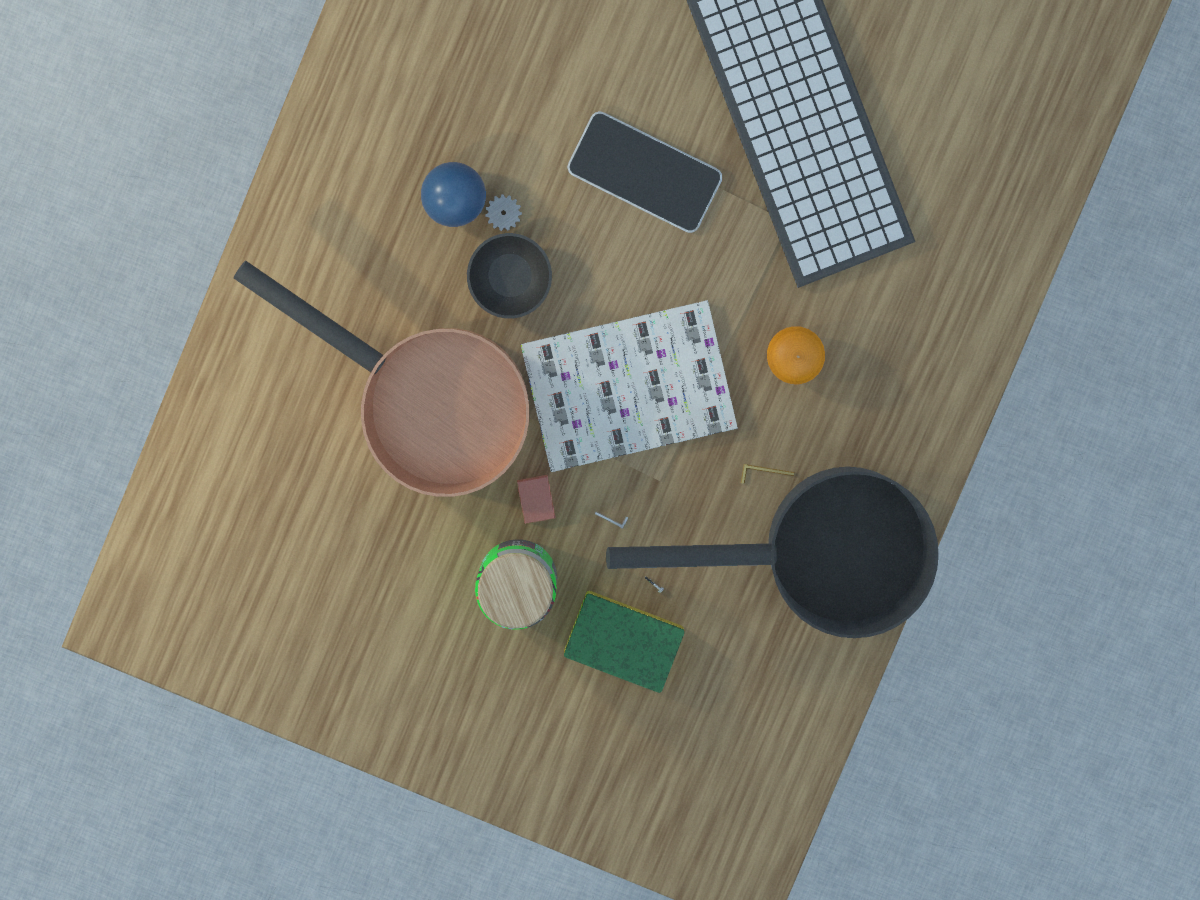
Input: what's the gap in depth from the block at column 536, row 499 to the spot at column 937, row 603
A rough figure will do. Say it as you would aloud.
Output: eighty-one centimetres
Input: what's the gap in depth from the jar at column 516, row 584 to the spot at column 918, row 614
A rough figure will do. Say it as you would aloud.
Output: ninety centimetres
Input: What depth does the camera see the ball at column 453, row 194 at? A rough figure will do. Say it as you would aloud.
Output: three hundred eighteen centimetres
